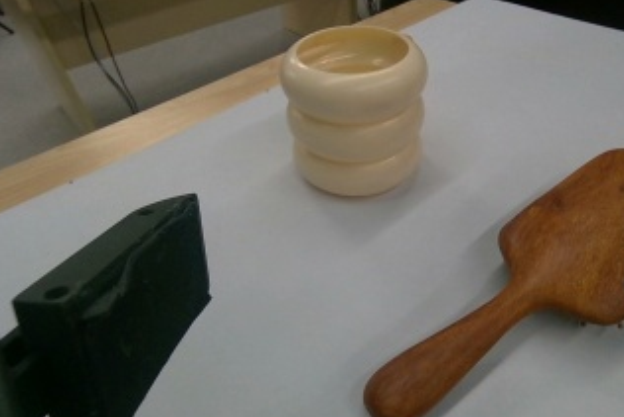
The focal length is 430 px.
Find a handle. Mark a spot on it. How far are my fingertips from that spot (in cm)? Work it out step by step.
Where the fingertips would meet: pixel (409, 209), depth: about 11.2 cm
Handle: pixel (409, 384), depth: about 21.0 cm
Ahead = object depth - fingertip depth = 21.0 - 11.2 = 9.8 cm
Right of the fingertips: about 0.9 cm
Down from the fingertips: about 8.7 cm
Straight-line distance = sqrt(ahead^2 + right^2 + down^2) = sqrt(9.8^2 + 0.9^2 + 8.7^2) = 13.1 cm
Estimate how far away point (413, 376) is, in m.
0.211
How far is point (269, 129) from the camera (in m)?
0.407
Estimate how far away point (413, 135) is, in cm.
31.9
